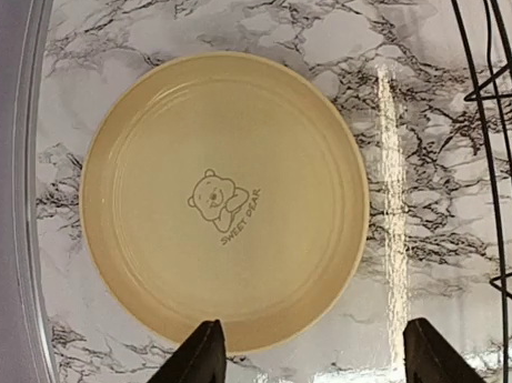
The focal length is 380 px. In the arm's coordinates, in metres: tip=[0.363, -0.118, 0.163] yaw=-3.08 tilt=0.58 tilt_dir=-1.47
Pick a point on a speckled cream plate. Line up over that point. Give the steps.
Speckled cream plate: at (223, 191)
Where the gripper would land: (323, 261)
Gap right in the picture ≈ -0.067 m
Gap up in the picture ≈ 0.047 m
Picture right, in the arm's axes = (cos(yaw), sin(yaw)) = (cos(-3.08), sin(-3.08)) = (-0.998, -0.062)
Picture up, in the arm's axes = (-sin(yaw), cos(yaw)) = (0.062, -0.998)
Move = gap right × picture right + gap up × picture up = -0.067 × (-0.998, -0.062) + 0.047 × (0.062, -0.998) = (0.070, -0.043) m
Goal = tip + move = (0.363, -0.118) + (0.070, -0.043) = (0.433, -0.161) m
Length of the move = √(0.070² + (-0.043)²) = 0.082 m
Lined up already (within 0.02 m)? 0.082 ≥ 0.02, so no
